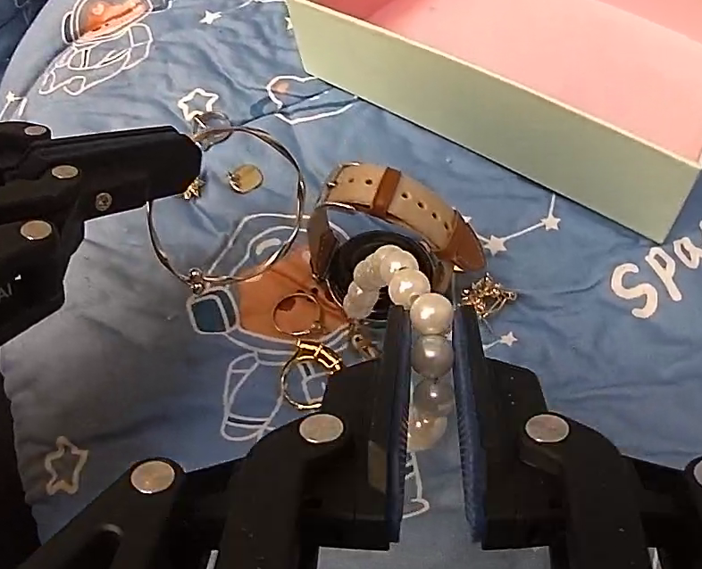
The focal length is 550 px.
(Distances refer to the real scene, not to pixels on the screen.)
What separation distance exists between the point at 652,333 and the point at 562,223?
0.192ft

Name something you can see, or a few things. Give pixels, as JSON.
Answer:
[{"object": "fine gold chain", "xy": [488, 295]}, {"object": "pearl bracelet", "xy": [419, 317]}, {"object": "thin gold bangle", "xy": [228, 211]}]

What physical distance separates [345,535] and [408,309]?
5.8 cm

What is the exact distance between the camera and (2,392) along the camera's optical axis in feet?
0.69

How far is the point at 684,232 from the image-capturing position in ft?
0.64

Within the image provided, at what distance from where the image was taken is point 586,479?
0.06m

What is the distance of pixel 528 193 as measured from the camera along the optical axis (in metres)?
0.22

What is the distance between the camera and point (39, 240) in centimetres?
9.8

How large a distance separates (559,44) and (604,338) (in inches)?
6.61

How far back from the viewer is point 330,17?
0.730 ft

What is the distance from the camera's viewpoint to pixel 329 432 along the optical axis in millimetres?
77

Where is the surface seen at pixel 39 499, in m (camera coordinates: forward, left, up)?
(0.181, 0.124, -0.090)

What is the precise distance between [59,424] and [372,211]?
0.499ft

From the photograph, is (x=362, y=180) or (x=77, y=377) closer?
(x=362, y=180)

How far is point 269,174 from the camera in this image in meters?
0.24

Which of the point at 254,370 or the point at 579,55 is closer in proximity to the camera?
the point at 254,370

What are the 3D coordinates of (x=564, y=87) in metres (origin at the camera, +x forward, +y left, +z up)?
(0.244, -0.105, 0.096)

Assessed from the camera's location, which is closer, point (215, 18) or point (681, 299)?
point (681, 299)
